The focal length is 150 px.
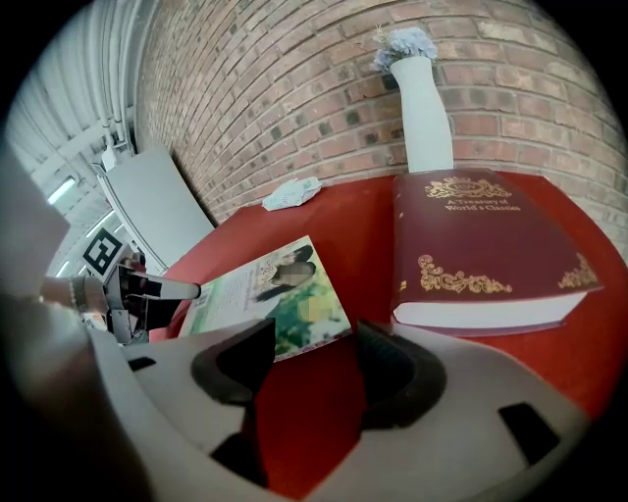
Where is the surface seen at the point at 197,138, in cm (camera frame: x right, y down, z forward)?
(-65.4, -62.8, 59.4)

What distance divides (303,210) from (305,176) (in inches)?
8.16

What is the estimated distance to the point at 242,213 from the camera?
2.157 feet

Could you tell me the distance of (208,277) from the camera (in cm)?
27.9

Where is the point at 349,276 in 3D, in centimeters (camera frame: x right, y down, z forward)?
(3.9, 2.9, 15.1)

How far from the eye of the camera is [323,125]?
348 mm

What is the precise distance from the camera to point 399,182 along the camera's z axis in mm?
178

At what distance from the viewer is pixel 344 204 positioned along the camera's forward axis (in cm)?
30.0

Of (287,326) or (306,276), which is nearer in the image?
(287,326)

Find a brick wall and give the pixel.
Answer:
(295,89)

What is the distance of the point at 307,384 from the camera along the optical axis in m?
0.09

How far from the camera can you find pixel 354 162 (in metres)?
0.38

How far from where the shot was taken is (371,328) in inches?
2.87

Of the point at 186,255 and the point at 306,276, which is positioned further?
the point at 186,255

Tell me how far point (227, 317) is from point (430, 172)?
0.32m

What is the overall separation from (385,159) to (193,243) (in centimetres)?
131.5

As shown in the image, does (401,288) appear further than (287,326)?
No

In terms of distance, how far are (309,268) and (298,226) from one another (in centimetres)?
15.3
